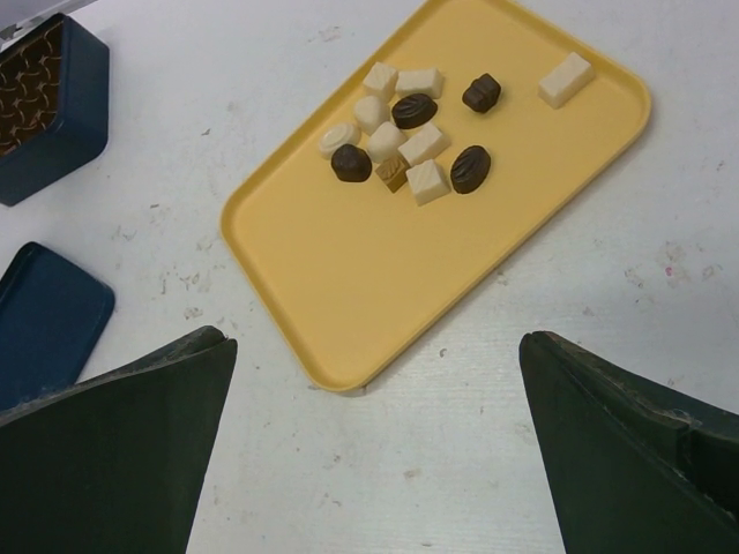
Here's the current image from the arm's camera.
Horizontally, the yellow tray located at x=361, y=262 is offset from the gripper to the left.
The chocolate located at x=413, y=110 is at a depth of 39.5 cm.
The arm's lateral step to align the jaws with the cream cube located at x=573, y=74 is 13.5 cm right.
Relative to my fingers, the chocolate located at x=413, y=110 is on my right.
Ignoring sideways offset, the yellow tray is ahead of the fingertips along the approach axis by 17.5 cm.
